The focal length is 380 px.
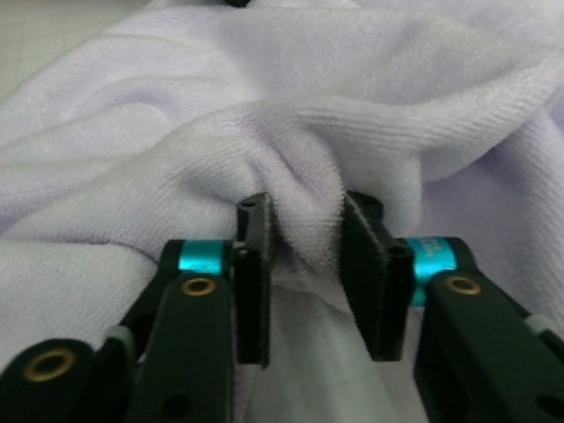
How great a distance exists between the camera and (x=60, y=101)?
0.503ft

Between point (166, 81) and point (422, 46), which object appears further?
point (166, 81)

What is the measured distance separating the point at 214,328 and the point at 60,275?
5.5 centimetres

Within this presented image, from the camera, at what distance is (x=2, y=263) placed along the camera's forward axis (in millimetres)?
93

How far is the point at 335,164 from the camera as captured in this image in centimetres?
11.1

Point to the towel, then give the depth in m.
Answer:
[386,113], 0.098 m

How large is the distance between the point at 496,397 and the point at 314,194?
0.229ft

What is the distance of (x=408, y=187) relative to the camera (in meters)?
0.103

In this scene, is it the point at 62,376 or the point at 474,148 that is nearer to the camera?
the point at 62,376

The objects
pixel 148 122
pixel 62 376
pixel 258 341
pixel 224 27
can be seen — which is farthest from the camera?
pixel 224 27

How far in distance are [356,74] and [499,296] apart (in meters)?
0.106

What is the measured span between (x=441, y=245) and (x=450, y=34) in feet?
0.261

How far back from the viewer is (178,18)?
19.1 centimetres

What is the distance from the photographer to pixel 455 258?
0.265 ft

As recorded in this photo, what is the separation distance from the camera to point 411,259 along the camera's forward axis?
0.075 meters

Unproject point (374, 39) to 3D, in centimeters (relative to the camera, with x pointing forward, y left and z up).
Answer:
(15.1, -3.6, 6.7)

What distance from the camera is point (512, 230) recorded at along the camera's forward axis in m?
0.102

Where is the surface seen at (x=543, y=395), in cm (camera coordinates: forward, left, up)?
(5.0, -3.3, -2.3)
